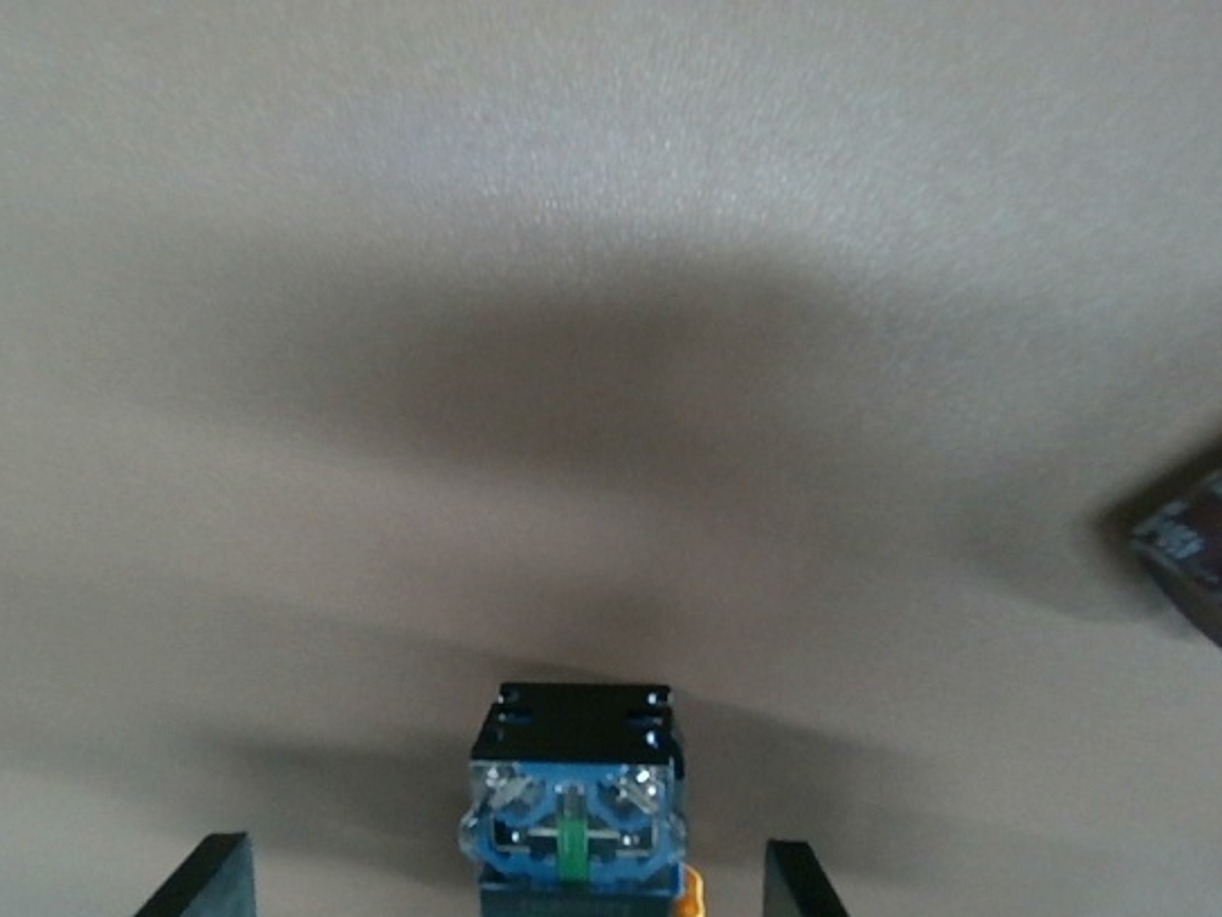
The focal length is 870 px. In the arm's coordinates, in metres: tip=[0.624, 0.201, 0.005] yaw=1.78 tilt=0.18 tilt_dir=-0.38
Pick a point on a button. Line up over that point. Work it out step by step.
Button: pixel (573, 843)
Where the gripper would land: (516, 859)
Offset right in the image ≈ 0.013 m
Offset up in the image ≈ 0.019 m
Image right, in the arm's axes = (cos(yaw), sin(yaw)) = (cos(1.78), sin(1.78)) = (-0.208, 0.978)
Image up, in the arm's axes = (-sin(yaw), cos(yaw)) = (-0.978, -0.208)
Move = offset right * image right + offset up * image up = 0.013 * (-0.208, 0.978) + 0.019 * (-0.978, -0.208) = (-0.021, 0.009) m
Target = tip + move = (0.624, 0.201) + (-0.021, 0.009) = (0.603, 0.210) m
Distance to move = sqrt((-0.021)^2 + 0.009^2) = 0.023 m
Lined up already (within 0.02 m)? 0.023 >= 0.02, so no
